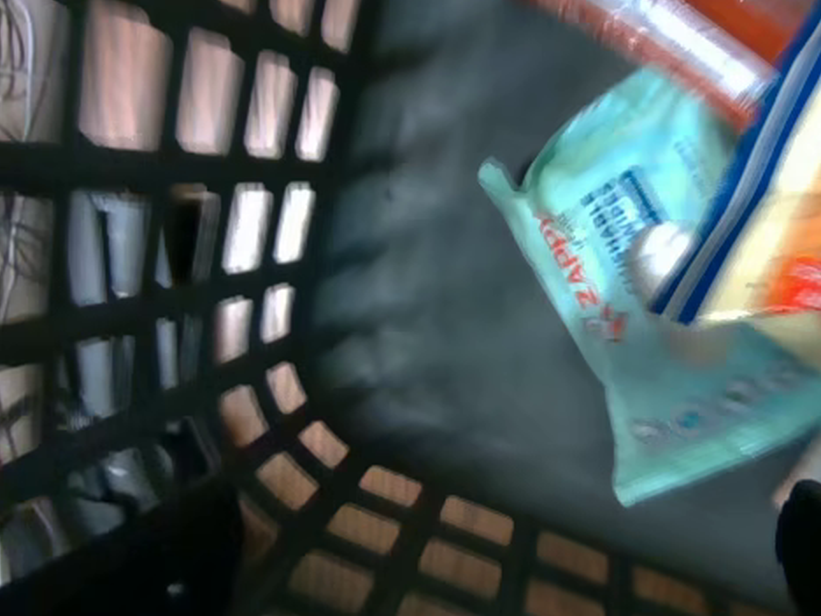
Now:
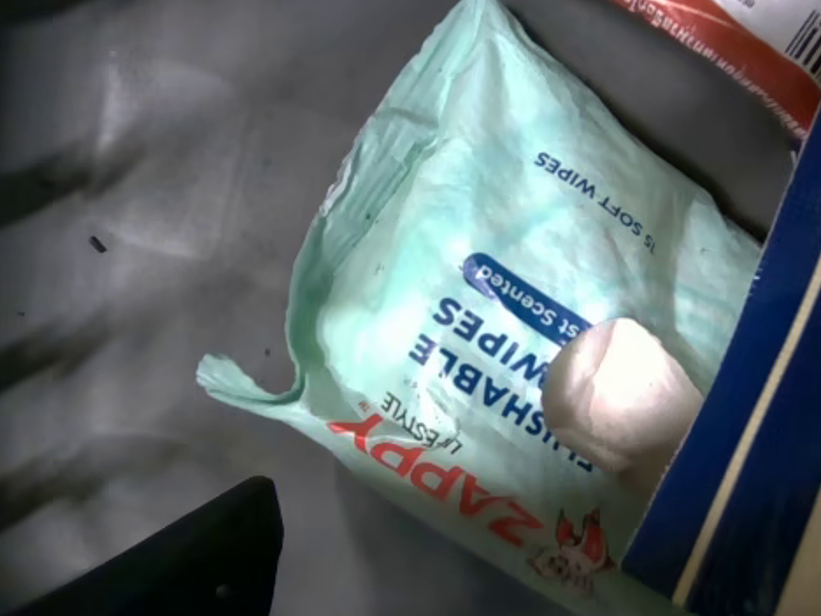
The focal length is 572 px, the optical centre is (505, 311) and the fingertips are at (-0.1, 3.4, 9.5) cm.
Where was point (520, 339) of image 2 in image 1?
[629, 216]
